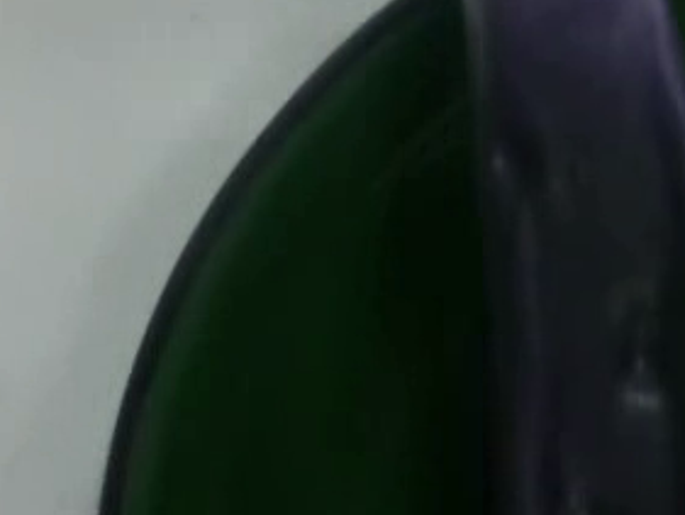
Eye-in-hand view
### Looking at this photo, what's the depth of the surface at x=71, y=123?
About 27.3 cm.

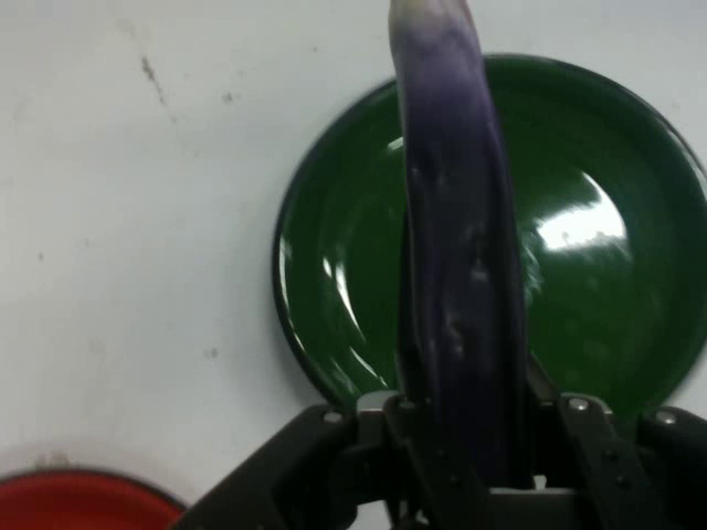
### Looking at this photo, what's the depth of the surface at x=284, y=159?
About 40.4 cm.

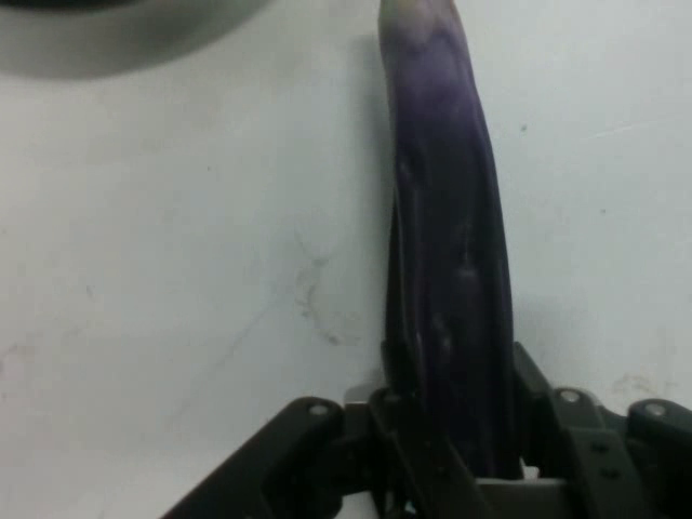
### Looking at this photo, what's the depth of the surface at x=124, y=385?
About 22.9 cm.

